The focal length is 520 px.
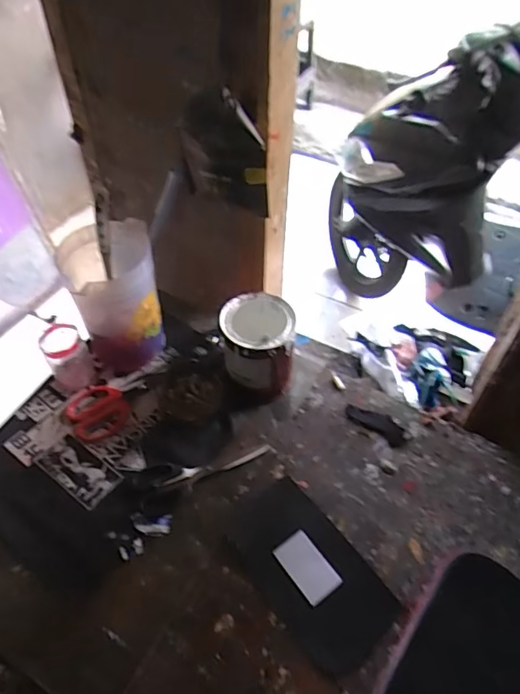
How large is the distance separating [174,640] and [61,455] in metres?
0.303

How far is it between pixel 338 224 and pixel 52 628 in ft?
4.942

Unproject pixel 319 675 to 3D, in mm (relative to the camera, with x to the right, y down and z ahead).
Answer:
(68, 376, 590)

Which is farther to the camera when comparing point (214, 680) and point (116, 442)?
point (116, 442)

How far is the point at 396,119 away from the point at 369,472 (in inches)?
31.03

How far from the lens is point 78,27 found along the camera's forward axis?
732mm

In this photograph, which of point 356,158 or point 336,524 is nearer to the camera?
point 336,524

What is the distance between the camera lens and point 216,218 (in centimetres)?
78.4

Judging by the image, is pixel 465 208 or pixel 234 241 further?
pixel 465 208

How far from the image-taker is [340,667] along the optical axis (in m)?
0.594

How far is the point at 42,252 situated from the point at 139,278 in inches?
52.87

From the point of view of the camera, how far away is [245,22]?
2.041 ft

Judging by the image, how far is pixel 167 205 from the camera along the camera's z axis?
820 millimetres

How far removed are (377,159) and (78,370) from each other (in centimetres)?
78.9

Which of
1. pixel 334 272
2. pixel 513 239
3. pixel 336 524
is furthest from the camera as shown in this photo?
pixel 334 272

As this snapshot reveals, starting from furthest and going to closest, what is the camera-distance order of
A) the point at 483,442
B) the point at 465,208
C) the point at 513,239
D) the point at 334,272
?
the point at 334,272 > the point at 513,239 > the point at 465,208 > the point at 483,442

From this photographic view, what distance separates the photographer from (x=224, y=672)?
0.596m

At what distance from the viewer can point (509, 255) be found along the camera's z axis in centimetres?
153.5

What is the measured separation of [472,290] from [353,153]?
1.794ft

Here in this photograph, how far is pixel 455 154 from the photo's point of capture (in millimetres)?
1065

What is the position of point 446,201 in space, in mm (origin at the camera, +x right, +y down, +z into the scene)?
(428, -334, 1183)

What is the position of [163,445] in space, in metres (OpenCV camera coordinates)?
(-0.143, 0.147, 0.764)

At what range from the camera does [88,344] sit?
0.887 m
